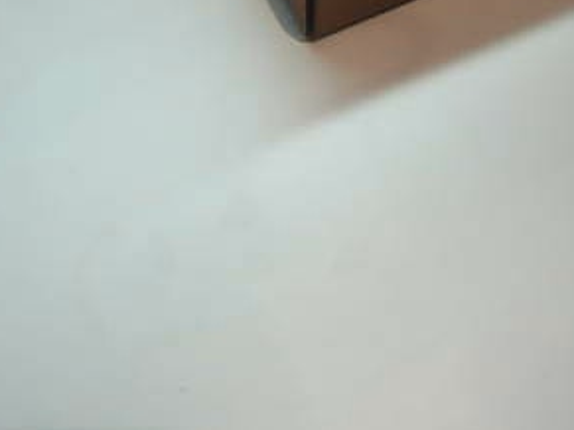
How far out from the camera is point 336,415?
31.0 centimetres

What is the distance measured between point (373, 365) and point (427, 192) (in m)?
0.07

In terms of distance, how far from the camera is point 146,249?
0.33 meters

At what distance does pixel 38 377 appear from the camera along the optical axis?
31.4 centimetres

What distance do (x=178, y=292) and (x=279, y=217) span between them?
4.5 cm

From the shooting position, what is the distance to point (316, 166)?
1.111 feet

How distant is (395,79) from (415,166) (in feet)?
0.12

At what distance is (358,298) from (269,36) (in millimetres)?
112

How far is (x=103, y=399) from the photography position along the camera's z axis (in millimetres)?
312

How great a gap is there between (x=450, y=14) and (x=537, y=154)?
2.70 inches

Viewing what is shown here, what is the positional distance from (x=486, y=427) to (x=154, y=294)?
0.12 metres

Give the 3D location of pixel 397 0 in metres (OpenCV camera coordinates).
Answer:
(0.045, -0.086, 0.354)

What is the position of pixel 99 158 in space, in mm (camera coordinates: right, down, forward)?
(-71, -21, 339)

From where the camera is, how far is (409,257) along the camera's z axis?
0.33 meters

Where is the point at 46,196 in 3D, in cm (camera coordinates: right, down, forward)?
(-8.9, -0.7, 33.5)

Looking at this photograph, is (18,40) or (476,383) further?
(18,40)

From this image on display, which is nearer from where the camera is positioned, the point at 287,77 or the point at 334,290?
the point at 334,290

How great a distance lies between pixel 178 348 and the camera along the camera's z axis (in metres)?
0.32

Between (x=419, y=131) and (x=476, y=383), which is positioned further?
(x=419, y=131)

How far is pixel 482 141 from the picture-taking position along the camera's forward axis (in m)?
0.34

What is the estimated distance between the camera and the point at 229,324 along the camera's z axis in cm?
32.0
